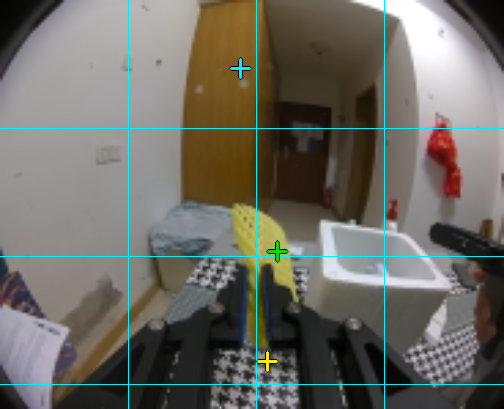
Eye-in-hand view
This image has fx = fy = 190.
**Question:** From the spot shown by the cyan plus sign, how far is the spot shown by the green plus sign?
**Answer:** 155.2 centimeters.

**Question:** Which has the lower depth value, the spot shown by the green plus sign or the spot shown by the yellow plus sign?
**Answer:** The spot shown by the green plus sign.

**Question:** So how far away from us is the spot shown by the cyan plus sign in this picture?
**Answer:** 115.5 centimeters.

